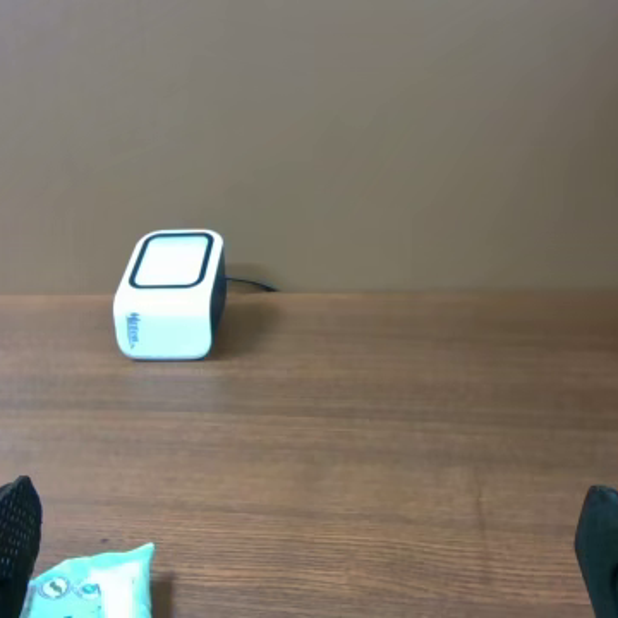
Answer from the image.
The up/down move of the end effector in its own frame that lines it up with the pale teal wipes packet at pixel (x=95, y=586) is 0.164 metres down.
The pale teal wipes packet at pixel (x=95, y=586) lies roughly 0.227 metres from the fingertips.
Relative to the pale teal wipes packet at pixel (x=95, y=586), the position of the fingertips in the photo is higher.
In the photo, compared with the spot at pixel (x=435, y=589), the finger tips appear higher.
